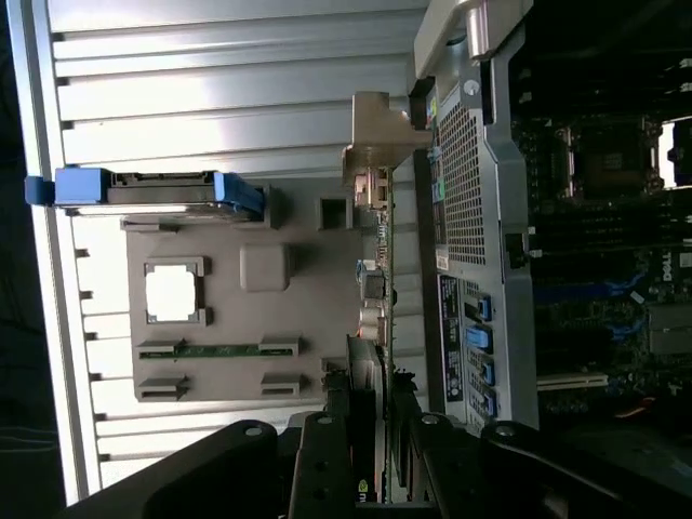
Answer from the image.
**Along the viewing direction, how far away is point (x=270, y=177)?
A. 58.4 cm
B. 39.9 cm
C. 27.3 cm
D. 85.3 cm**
B. 39.9 cm

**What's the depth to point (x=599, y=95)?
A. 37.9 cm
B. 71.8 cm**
A. 37.9 cm

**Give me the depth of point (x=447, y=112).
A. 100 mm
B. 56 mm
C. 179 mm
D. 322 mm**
D. 322 mm

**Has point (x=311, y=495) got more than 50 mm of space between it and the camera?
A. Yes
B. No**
A. Yes

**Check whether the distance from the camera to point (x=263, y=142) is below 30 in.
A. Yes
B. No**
A. Yes

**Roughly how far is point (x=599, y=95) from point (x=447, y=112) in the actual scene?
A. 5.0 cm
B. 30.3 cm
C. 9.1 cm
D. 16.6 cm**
D. 16.6 cm

